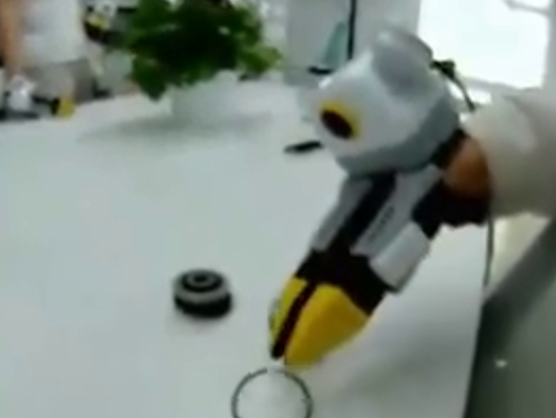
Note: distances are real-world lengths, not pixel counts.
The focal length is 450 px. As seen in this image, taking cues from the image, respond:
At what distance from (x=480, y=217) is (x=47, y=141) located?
816 millimetres

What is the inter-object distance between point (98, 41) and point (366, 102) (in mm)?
1538

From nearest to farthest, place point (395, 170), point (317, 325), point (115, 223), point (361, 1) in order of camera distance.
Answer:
point (317, 325) < point (395, 170) < point (115, 223) < point (361, 1)

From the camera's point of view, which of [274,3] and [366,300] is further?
[274,3]

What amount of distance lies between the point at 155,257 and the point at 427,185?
25.0 centimetres

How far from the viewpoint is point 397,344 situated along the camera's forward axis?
0.297 metres

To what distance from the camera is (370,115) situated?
0.238 metres

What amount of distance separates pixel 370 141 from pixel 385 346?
14.0 centimetres

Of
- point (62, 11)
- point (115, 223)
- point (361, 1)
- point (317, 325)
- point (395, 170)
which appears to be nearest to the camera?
point (317, 325)

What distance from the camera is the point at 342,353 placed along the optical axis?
284 millimetres

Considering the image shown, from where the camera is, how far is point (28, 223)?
44.3 cm

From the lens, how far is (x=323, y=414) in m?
0.231

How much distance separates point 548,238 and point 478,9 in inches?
213.09

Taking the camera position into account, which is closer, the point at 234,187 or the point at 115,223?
the point at 115,223

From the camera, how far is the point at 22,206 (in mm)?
489

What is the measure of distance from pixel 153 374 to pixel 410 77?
22.3 cm

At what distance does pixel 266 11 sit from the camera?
4.386 metres

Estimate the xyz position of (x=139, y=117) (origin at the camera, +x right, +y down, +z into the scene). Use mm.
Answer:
(-341, -235, 1085)

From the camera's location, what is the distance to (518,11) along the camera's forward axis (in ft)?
14.669

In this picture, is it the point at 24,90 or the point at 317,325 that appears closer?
the point at 317,325

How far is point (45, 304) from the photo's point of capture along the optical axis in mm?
305

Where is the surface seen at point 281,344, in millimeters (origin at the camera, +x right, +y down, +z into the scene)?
(2, 75, 243)

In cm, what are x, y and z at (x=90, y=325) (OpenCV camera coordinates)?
(-13.0, 7.8, 28.7)
